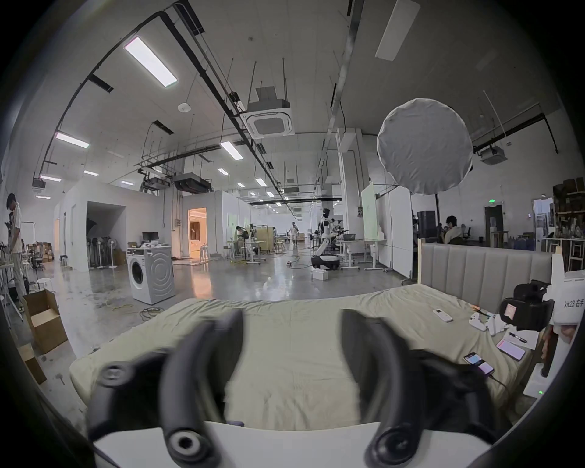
Which one's nearer, the spot at pixel [441, 180] or the spot at pixel [175, 214]?
=> spot at pixel [441, 180]
Which one's nearer, the spot at pixel [199, 314] or the spot at pixel [279, 93]?
=> spot at pixel [199, 314]
Which one's nearer, the spot at pixel [388, 253] or the spot at pixel [205, 190]?
=> spot at pixel [388, 253]
